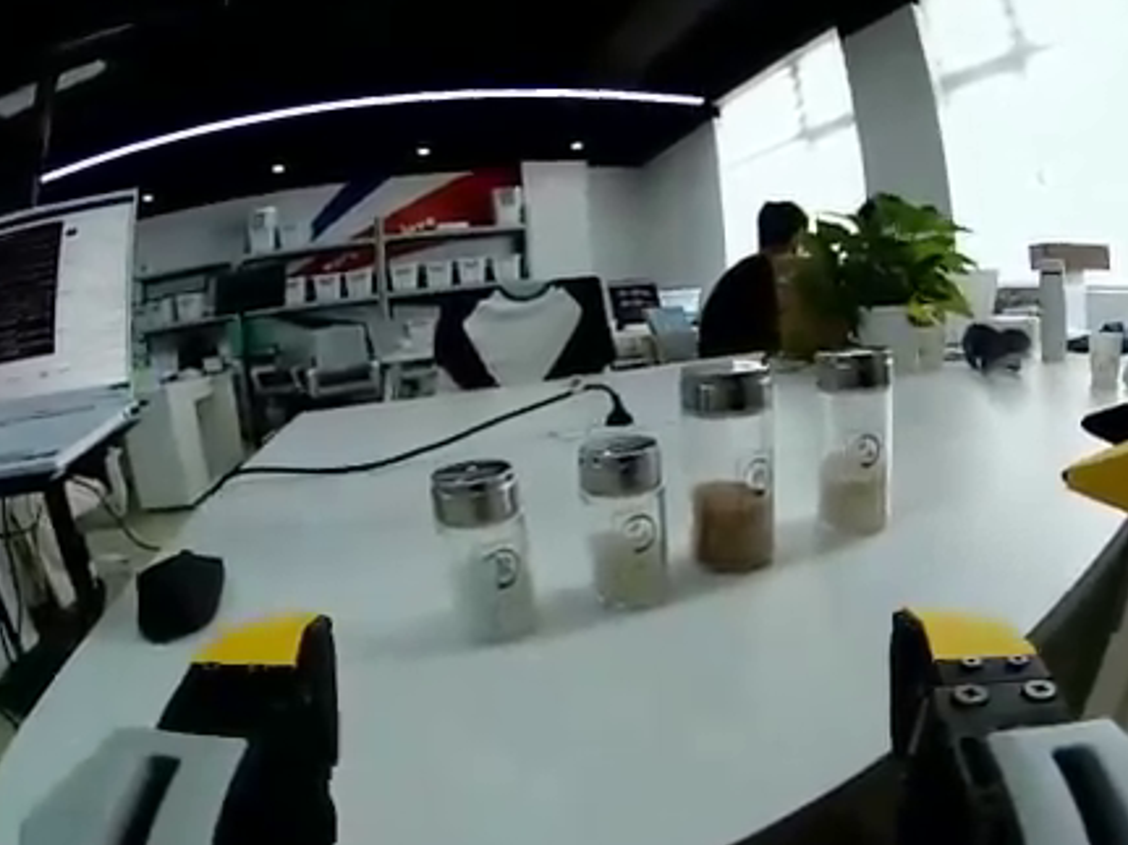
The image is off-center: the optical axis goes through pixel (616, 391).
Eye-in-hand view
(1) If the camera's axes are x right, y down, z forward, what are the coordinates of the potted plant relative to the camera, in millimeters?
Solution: 529, -229, 1011
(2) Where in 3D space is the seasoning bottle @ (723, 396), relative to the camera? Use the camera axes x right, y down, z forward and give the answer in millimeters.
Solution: 58, 10, 303
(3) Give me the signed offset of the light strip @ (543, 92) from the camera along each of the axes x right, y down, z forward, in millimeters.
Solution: -559, -2103, 3647
